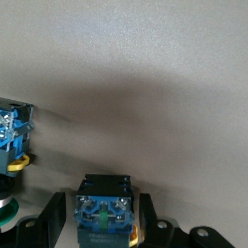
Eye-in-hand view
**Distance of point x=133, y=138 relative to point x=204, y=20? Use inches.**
3.3 in.

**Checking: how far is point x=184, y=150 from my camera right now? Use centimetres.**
14.9 cm.

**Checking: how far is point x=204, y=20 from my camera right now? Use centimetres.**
12.9 cm.

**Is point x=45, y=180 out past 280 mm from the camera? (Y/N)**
N.

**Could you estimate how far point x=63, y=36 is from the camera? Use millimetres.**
132 mm.

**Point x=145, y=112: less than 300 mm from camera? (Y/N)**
Y.

